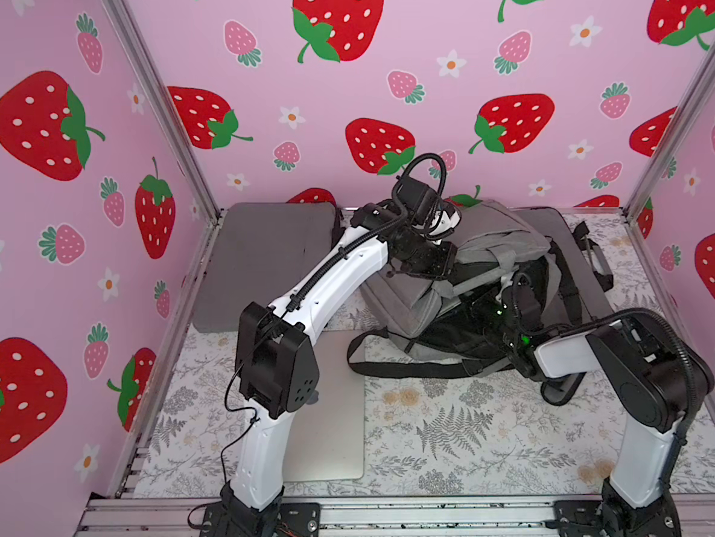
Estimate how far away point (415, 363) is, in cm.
94.9
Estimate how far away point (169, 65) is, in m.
0.948
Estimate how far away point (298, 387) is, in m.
0.539
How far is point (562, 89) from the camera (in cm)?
101.4
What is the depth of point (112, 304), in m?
0.847
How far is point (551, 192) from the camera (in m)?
1.232
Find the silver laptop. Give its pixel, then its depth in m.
(327, 443), 0.868 m
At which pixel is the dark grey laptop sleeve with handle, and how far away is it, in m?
(574, 290), 0.947 m
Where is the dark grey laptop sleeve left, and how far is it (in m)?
(260, 248), 1.201 m
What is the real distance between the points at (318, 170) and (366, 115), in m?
0.214
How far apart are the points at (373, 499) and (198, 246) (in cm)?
81.7
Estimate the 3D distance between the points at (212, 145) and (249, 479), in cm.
80.9
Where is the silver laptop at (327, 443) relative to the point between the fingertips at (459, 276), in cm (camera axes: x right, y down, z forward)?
-25.9, 33.0, 1.5
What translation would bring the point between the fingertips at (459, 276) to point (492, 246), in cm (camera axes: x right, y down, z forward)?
6.1, -5.8, -0.9
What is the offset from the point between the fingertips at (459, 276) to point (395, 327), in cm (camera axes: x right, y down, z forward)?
-12.4, 10.2, 2.1
